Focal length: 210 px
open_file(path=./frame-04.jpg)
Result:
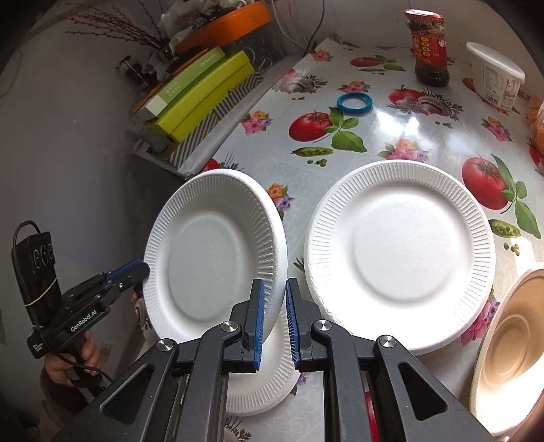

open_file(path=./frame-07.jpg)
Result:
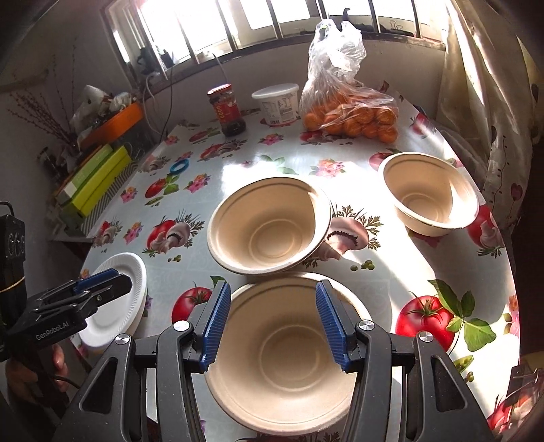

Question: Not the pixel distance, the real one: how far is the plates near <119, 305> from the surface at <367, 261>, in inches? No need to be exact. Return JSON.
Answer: {"estimate_in": 14}

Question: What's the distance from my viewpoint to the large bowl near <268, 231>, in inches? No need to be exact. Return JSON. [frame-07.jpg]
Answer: {"estimate_in": 10}

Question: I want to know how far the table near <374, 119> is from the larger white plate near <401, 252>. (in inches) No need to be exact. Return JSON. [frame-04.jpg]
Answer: {"estimate_in": 7}

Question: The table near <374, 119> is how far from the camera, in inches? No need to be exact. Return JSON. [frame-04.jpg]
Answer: {"estimate_in": 9}

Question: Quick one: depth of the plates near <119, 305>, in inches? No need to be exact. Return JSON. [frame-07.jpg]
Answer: {"estimate_in": 10}

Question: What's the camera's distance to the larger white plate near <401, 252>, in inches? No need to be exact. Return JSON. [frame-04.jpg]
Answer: {"estimate_in": 6}

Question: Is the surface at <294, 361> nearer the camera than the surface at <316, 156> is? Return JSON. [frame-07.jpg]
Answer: {"estimate": true}

